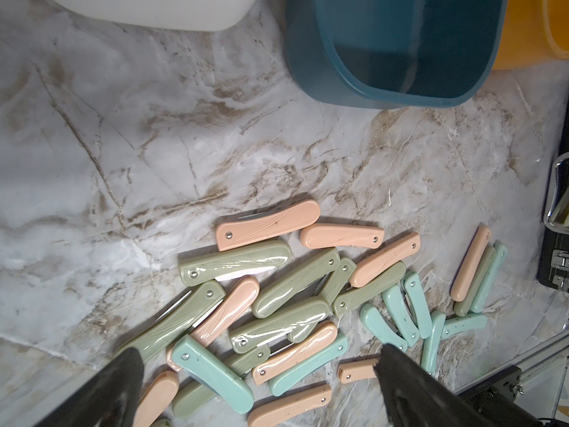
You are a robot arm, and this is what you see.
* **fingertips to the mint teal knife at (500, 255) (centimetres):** 41.5
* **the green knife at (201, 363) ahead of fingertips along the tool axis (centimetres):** 6.5
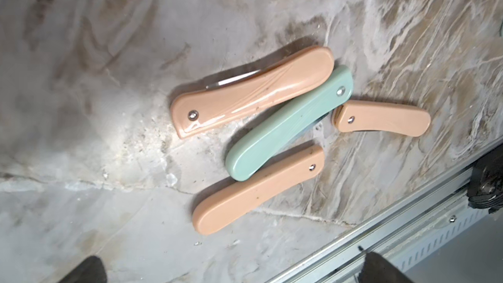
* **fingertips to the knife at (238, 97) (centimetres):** 7.6
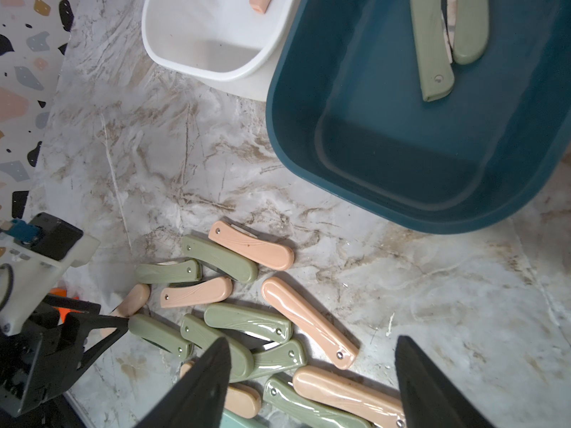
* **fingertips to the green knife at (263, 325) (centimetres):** 14.1
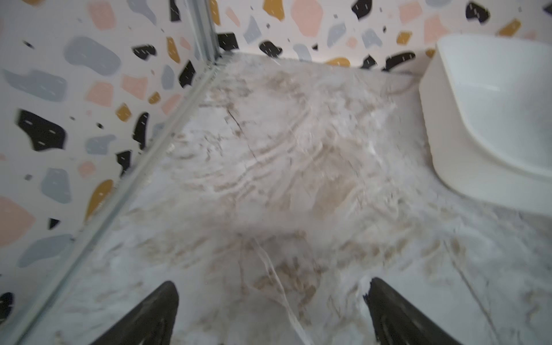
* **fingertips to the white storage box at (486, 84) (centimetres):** 41.9
